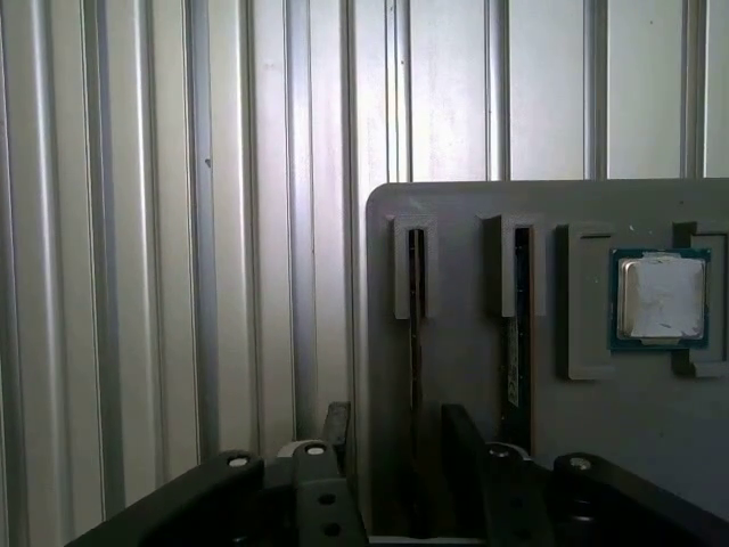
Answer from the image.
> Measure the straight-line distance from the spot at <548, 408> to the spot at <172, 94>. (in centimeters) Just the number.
19.2
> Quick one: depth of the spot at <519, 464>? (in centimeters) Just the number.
10.6
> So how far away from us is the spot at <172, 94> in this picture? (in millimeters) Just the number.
175
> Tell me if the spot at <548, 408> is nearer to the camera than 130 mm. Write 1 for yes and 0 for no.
0
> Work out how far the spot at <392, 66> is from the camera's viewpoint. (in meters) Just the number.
0.176
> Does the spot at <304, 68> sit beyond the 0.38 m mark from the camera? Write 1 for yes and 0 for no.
0
